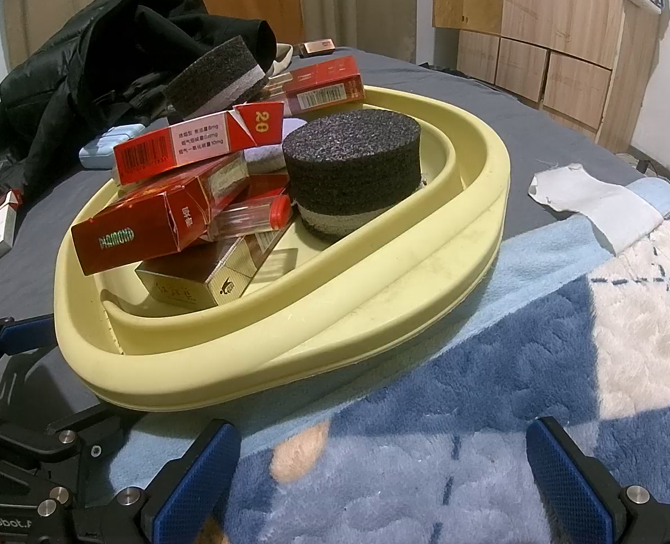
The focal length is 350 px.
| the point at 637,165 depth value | 112.9 cm. |
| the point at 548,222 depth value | 16.2 cm. |
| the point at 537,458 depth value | 8.1 cm. |
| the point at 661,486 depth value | 5.9 cm. |
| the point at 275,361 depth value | 9.4 cm. |
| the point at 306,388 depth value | 11.6 cm. |
